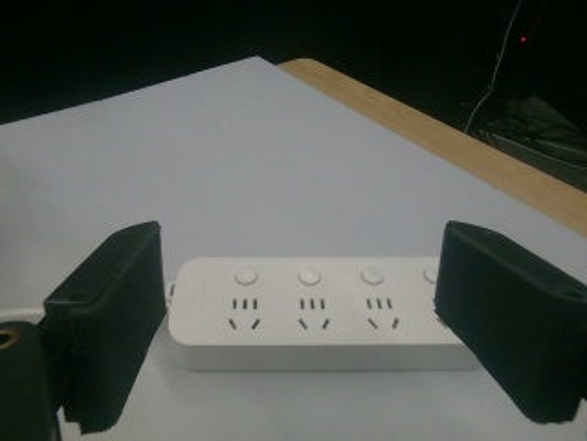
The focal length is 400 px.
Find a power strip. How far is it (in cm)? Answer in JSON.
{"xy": [309, 318], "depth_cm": 24.1}
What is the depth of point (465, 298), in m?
0.089
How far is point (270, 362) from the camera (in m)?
0.241
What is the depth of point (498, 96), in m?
1.834
